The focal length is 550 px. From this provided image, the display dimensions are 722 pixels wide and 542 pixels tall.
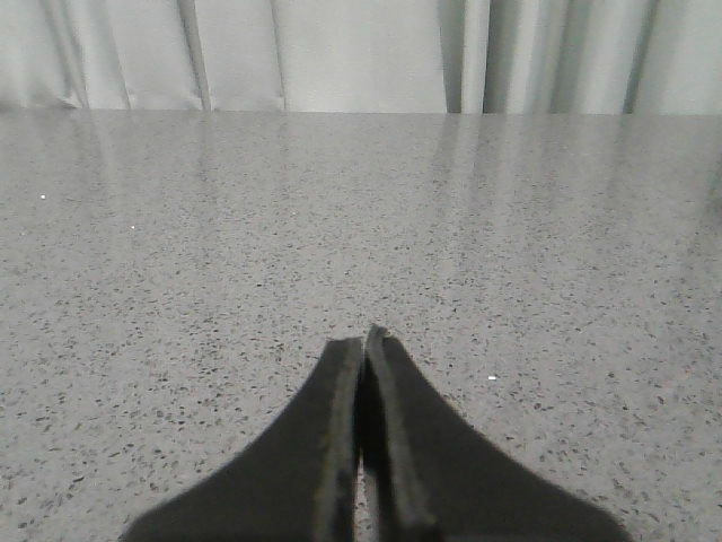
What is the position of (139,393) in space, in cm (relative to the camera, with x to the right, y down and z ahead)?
(-8.8, 5.8, 22.0)

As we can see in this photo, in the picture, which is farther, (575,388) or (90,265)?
(90,265)

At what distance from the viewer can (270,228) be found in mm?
362

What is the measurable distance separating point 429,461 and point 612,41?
2.266 feet

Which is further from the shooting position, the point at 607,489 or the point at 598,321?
the point at 598,321

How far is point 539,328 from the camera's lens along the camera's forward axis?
26.4 cm

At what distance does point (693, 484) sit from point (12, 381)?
255 millimetres

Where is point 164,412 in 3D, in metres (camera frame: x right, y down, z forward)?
(-0.075, 0.063, 0.210)

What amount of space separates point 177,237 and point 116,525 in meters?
0.206

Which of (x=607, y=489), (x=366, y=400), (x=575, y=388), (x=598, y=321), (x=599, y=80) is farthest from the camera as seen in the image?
(x=599, y=80)

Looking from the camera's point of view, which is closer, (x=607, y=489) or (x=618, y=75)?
(x=607, y=489)

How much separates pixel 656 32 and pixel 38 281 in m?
0.705

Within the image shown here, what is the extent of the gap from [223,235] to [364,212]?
0.098 m

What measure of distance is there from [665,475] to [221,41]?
23.09 inches

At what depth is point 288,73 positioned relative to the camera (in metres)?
0.655

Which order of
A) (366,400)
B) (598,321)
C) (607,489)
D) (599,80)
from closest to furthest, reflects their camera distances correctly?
(366,400) < (607,489) < (598,321) < (599,80)

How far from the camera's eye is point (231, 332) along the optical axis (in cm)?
25.7

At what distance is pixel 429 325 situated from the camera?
0.264 meters

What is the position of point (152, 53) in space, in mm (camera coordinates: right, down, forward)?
(-235, -216, 626)

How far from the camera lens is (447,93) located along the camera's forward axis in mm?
671

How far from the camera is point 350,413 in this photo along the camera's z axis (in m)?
0.086

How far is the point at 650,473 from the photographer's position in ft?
0.616

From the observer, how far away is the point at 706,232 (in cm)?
36.5
